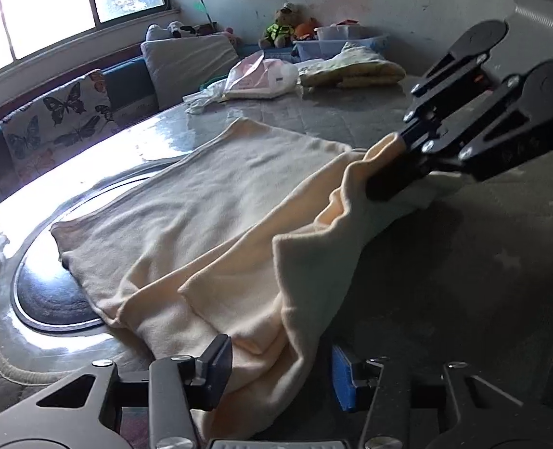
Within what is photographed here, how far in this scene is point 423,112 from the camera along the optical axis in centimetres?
21.4

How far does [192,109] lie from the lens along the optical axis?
62.0cm

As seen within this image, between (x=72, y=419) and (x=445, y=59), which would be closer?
(x=72, y=419)

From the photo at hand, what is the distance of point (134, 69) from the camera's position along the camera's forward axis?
6.016 ft

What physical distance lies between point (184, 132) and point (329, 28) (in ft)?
4.66

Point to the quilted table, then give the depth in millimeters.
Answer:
[446, 265], 218 millimeters

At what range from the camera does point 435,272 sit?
215mm

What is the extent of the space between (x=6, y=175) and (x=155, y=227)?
1.69 metres

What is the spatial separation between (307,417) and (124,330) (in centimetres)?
13.9

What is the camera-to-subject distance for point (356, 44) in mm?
1519

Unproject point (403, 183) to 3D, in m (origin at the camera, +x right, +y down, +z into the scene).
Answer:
(0.075, -0.025, 0.202)

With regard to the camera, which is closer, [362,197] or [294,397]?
[294,397]

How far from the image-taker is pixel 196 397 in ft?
0.32

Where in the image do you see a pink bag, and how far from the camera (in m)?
(259,77), 0.582 m

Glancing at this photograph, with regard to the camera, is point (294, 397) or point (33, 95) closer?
point (294, 397)

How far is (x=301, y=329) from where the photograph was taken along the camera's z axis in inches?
6.17

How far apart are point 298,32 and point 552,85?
204.3 centimetres

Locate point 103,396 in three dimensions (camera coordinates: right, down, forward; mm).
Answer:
(-42, 41, 72)

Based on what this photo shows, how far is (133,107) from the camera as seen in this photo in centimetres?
185.9

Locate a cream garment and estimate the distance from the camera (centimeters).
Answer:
[206,217], 31.5 centimeters

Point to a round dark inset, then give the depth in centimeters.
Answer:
(47,299), 26.2 centimeters
